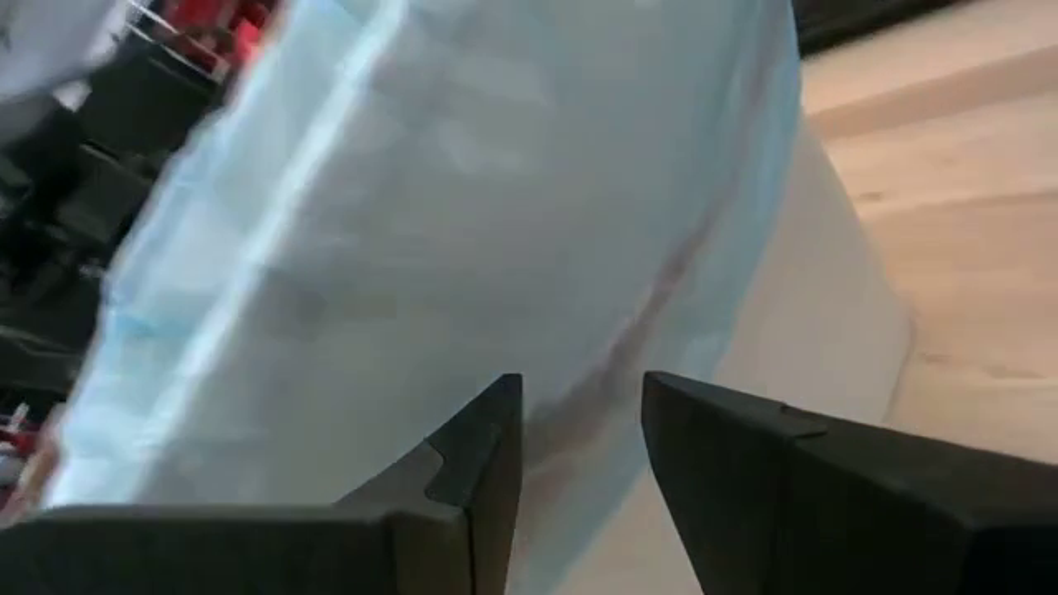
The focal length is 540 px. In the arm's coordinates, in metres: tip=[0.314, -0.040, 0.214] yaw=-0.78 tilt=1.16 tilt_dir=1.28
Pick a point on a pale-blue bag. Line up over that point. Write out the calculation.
Pale-blue bag: pixel (414, 248)
Where the gripper would land: (927, 531)
Error right in the picture ≈ -0.002 m
Error up in the picture ≈ 0.015 m
Picture right, in the arm's axes = (cos(yaw), sin(yaw)) = (cos(-0.78), sin(-0.78)) = (0.711, -0.703)
Picture up, in the arm's axes = (-sin(yaw), cos(yaw)) = (0.703, 0.711)
Move = error right × picture right + error up × picture up = -0.002 × (0.711, -0.703) + 0.015 × (0.703, 0.711) = (0.009, 0.012) m
Goal = tip + move = (0.314, -0.040) + (0.009, 0.012) = (0.323, -0.028) m
Length of the move = √(0.009² + 0.012²) = 0.015 m
Lined up before moving (within 0.02 m)? 0.015 < 0.02, so yes
